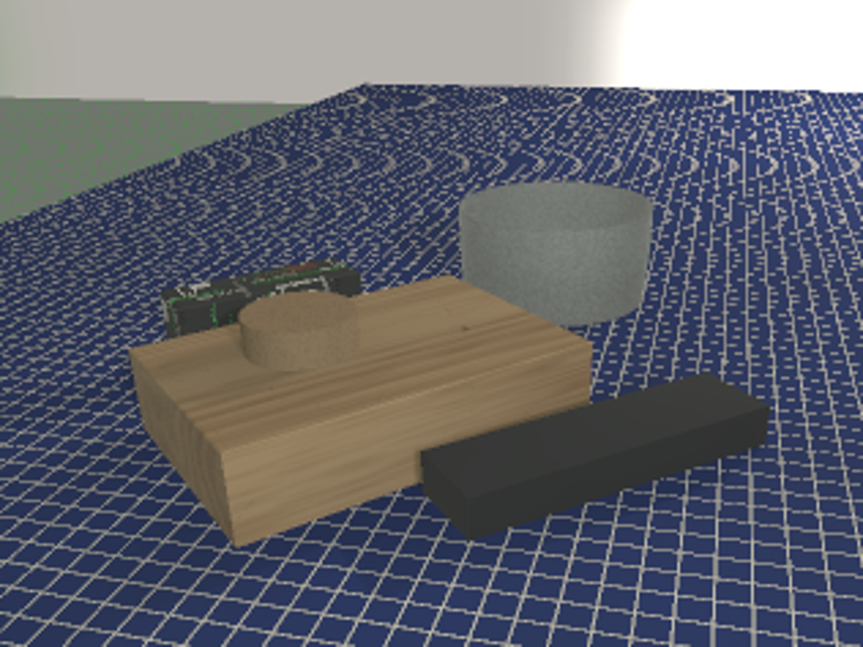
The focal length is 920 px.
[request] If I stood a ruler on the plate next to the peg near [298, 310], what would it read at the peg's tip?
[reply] 1.1 centimetres
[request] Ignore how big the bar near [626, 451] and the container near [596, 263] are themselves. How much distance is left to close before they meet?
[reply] 7.6 centimetres
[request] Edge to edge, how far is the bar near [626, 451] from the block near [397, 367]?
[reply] 0.4 centimetres
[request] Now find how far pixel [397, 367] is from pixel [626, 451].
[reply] 6.7 centimetres
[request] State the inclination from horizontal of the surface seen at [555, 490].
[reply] 90 deg
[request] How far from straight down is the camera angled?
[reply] 68 deg
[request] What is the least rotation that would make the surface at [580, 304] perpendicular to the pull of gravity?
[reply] 85 deg
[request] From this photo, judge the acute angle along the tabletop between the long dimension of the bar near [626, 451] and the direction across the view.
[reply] 26 deg
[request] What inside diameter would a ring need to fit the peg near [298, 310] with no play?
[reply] 3.4 centimetres
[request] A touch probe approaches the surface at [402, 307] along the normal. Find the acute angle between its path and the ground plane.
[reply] 90 deg
